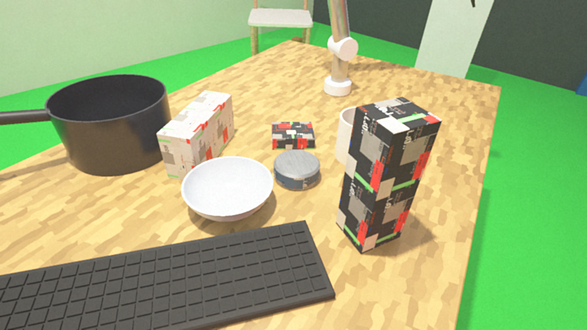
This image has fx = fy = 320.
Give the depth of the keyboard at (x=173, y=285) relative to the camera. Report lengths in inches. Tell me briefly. Close to 15.8 inches.
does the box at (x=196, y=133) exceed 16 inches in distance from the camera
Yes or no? yes
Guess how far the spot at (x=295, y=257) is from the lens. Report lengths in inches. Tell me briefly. Roughly 17.4 inches from the viewpoint.
